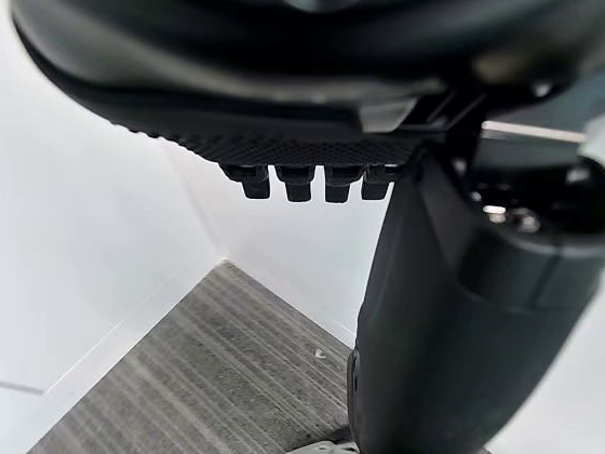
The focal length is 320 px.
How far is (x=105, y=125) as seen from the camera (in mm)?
407

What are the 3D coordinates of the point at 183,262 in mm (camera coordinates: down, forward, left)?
(71, 657, 239)

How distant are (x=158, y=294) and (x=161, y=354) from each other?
0.12 m

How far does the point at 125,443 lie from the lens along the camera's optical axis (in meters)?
0.56

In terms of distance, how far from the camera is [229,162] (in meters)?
0.08

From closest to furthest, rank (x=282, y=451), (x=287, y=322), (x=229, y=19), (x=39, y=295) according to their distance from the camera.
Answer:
(x=229, y=19) < (x=39, y=295) < (x=282, y=451) < (x=287, y=322)

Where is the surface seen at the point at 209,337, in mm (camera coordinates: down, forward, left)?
(229, 663, 193)

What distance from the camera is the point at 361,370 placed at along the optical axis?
62 mm

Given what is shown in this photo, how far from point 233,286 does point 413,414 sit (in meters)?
0.70

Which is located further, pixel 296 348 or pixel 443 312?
pixel 296 348

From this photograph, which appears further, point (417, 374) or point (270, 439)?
point (270, 439)

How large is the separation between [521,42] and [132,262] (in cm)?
60.0

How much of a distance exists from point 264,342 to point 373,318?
641mm

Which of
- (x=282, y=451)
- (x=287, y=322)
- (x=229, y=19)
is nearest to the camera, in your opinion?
(x=229, y=19)

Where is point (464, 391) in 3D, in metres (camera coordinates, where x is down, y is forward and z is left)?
(0.025, 0.046, -0.024)

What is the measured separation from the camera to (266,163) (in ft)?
0.24

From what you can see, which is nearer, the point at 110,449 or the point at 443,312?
the point at 443,312

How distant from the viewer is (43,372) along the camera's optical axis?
51.0 centimetres

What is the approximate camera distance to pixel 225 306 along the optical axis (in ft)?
2.30

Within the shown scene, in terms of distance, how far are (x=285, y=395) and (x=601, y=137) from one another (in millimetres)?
606

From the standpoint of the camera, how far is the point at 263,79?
4.8 cm

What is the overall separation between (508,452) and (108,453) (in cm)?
67.3

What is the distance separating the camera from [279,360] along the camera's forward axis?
63.3 centimetres
